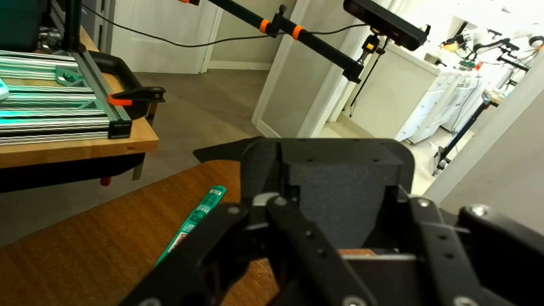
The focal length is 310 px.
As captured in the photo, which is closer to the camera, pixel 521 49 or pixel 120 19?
pixel 120 19

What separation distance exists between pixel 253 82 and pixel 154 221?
3275 mm

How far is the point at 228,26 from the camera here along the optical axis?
3231mm

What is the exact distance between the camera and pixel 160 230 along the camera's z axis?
53.7 cm

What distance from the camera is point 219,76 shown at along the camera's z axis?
343.8 cm

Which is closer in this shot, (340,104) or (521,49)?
(340,104)

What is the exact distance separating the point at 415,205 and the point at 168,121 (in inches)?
94.36

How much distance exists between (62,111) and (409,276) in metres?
0.612

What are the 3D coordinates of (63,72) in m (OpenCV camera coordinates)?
(-0.428, -0.165, 0.634)

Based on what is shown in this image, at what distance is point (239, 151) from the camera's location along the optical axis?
2370mm

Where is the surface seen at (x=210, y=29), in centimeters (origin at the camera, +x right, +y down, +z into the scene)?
(-62.0, -120.9, 301.7)

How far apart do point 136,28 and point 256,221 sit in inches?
110.93

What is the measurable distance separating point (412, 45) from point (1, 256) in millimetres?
744

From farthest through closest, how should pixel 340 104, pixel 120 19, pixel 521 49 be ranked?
pixel 521 49, pixel 340 104, pixel 120 19

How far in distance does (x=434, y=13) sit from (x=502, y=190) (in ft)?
9.249

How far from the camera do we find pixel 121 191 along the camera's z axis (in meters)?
1.637

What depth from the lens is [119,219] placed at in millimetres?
525

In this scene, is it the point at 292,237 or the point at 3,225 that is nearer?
the point at 292,237

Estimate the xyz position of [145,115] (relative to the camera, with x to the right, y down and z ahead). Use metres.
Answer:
(-0.274, -0.082, 0.666)

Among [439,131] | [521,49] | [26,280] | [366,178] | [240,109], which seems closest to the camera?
[366,178]

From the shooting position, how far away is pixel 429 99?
3.378m

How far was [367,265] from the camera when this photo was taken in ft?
0.303

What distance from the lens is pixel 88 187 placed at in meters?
1.576
